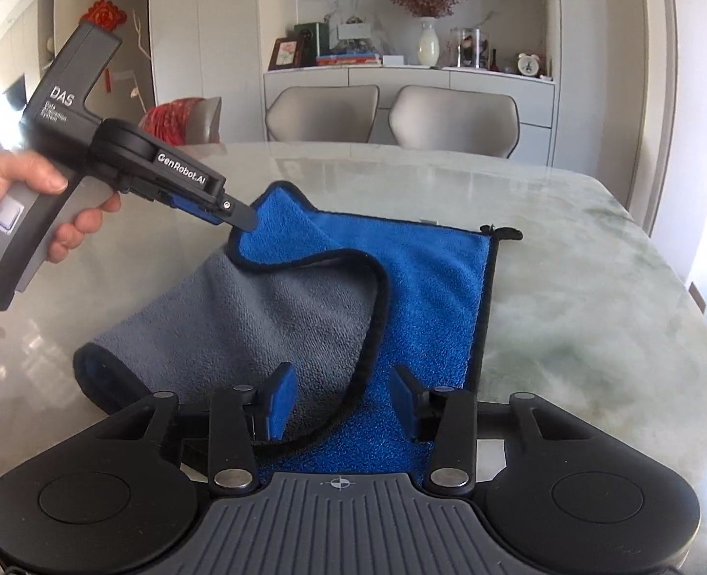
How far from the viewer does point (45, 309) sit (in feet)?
0.79

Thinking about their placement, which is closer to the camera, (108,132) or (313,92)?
(108,132)

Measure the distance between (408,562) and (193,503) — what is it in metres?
0.03

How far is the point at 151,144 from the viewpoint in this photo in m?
0.17

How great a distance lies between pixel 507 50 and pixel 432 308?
1676 mm

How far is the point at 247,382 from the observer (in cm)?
17.4

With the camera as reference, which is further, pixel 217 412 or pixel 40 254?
pixel 40 254

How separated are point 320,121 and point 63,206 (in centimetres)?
123.7

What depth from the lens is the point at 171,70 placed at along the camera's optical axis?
1541 mm

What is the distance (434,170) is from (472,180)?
0.07m

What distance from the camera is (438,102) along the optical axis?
1.14m

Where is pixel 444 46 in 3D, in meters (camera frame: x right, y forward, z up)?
(0.415, 1.341, 1.076)

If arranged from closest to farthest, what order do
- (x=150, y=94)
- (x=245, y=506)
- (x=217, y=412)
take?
(x=245, y=506), (x=217, y=412), (x=150, y=94)

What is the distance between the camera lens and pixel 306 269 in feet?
0.84

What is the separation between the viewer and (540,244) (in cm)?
32.7

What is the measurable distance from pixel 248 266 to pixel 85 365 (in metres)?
0.13

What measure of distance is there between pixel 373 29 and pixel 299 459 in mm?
1898

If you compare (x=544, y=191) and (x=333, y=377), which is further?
(x=544, y=191)

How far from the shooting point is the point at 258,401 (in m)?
0.09

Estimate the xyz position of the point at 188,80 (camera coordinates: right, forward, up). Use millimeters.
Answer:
(-856, 1552, 1091)

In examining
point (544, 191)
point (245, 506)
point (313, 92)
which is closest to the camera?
point (245, 506)

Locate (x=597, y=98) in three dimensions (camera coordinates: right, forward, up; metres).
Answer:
(0.931, 1.019, 0.715)

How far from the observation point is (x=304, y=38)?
142.9 cm
